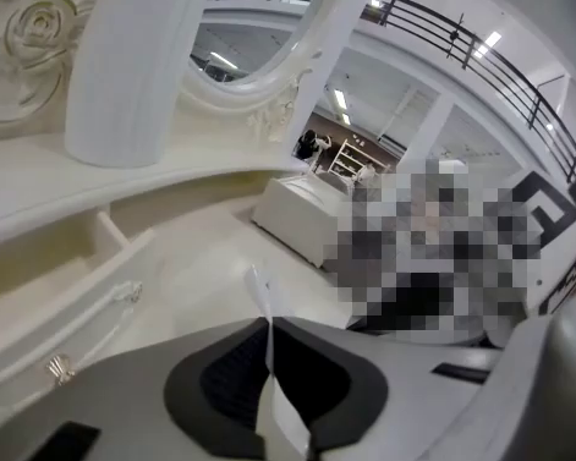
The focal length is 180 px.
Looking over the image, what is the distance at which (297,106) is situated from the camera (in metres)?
0.534

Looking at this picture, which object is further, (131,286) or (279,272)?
(279,272)

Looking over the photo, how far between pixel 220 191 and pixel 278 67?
1.067 feet

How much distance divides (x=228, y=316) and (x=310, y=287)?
12.4 cm

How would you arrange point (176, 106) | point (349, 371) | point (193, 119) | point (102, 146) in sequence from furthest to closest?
point (193, 119)
point (176, 106)
point (102, 146)
point (349, 371)

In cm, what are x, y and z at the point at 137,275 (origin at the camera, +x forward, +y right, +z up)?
(9.1, -9.3, -2.9)

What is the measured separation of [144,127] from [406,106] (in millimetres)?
4178

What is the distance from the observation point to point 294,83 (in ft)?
1.356

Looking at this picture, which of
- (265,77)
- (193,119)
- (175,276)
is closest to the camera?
(175,276)

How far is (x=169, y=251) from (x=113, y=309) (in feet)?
0.371

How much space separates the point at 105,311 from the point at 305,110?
0.781m

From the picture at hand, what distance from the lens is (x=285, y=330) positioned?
0.297ft

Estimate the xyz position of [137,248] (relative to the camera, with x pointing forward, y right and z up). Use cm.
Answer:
(8.4, -8.5, -1.1)

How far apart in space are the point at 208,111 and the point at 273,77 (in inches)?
8.17

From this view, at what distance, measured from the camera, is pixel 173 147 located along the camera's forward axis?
18.4cm

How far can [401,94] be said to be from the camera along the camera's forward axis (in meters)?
2.489

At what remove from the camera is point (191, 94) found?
0.199 meters

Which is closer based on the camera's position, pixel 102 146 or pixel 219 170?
pixel 102 146

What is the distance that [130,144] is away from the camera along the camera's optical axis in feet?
0.330

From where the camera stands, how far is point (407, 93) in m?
2.320

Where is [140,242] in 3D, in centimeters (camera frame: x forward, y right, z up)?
(8.8, -8.6, -0.8)

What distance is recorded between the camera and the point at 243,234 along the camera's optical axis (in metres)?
0.275

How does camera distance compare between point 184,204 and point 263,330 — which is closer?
point 263,330
